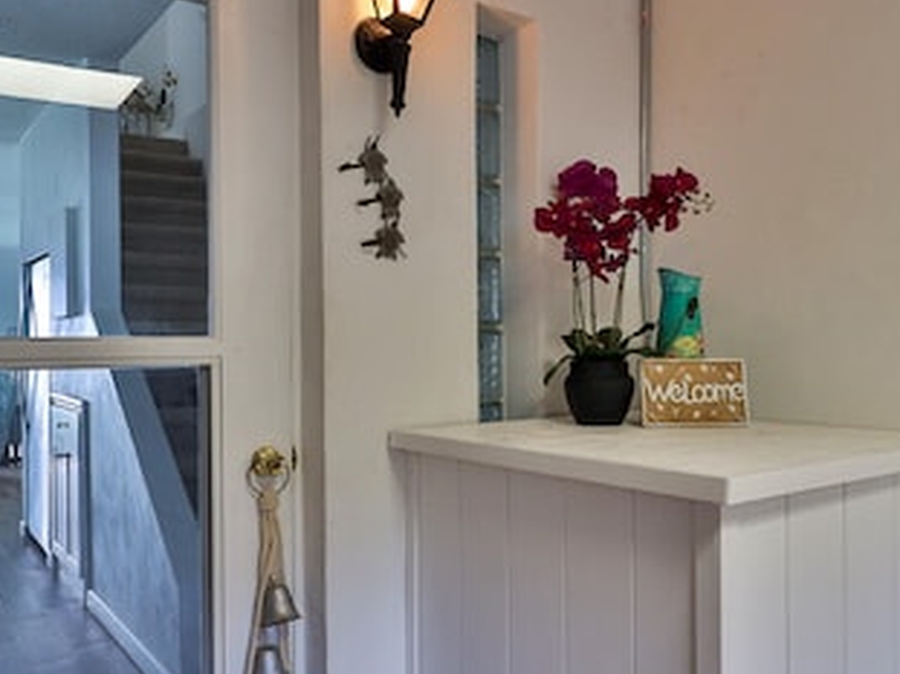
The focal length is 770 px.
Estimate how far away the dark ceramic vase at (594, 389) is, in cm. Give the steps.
Endpoints: (599, 354), (599, 426)
Actual size ~ 15.8 cm
Size in the image = 426 - 354 = 72 px
Distance = focal length * actual size / size in the image = 770 * 15.8 / 72 = 169.0 cm
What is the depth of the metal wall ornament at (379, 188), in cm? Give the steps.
Endpoints: (365, 141), (400, 259)
Actual size ~ 27.1 cm
Size in the image = sqrt((400 - 365)**2 + (259 - 141)**2) = 123 px
Distance = focal length * actual size / size in the image = 770 * 27.1 / 123 = 169.7 cm
